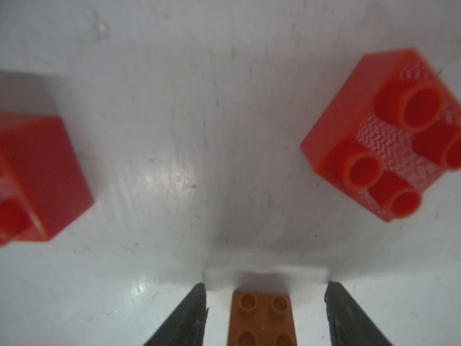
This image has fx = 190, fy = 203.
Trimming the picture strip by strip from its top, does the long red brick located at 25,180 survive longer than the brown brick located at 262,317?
no
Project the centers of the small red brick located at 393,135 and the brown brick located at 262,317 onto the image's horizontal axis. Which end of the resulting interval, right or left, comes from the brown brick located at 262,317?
left
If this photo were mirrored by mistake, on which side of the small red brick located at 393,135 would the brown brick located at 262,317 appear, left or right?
right
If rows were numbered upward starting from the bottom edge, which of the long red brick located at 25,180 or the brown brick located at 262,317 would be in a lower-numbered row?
the brown brick
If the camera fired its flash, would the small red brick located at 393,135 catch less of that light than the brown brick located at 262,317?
no
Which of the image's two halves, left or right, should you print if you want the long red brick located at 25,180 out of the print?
right
